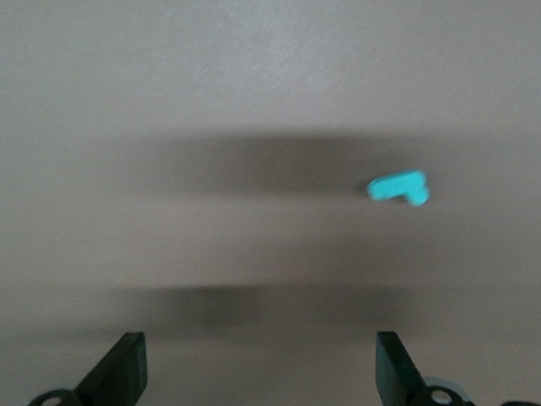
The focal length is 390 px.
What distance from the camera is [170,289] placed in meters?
0.206

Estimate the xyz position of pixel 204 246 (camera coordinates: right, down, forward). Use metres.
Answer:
(-0.033, 0.022, 0.200)

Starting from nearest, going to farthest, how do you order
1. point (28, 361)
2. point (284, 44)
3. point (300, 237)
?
point (284, 44) < point (300, 237) < point (28, 361)

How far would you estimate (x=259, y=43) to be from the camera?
175 mm

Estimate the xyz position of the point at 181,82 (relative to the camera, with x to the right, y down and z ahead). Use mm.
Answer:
(-41, -56, 181)

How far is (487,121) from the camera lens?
0.180 meters

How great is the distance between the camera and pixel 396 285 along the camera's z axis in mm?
202

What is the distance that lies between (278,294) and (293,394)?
0.061 metres

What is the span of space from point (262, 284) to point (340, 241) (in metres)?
0.046

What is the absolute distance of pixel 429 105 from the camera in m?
0.179

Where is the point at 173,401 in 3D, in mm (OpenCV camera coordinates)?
(-54, 111, 223)

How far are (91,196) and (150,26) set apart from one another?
86mm

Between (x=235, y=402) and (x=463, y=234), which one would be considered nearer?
(x=463, y=234)

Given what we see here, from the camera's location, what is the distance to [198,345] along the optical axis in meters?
0.214

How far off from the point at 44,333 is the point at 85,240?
5.9cm

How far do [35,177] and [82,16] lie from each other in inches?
3.12

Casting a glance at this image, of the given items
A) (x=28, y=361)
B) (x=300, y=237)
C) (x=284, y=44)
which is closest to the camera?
(x=284, y=44)

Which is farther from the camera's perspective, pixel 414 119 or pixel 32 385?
pixel 32 385

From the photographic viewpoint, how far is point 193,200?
19.4 centimetres

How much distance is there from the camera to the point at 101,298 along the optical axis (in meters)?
0.209

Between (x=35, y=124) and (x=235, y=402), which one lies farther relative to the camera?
(x=235, y=402)

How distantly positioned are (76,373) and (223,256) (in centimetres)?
10.8

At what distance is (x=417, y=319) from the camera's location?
20.6 centimetres
